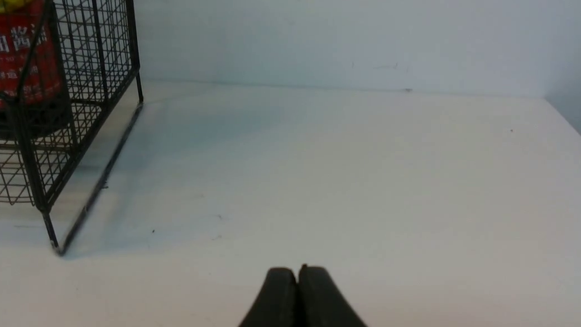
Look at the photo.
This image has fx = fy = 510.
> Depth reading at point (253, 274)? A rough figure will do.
14 in.
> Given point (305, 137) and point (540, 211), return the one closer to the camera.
Point (540, 211).
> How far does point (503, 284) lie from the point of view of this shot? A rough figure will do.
14 in.
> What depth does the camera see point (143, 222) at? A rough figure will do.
15 in.
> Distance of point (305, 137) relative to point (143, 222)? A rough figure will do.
7 in.
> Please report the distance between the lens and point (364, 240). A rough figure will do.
15 in.
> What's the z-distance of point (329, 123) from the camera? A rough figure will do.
20 in.
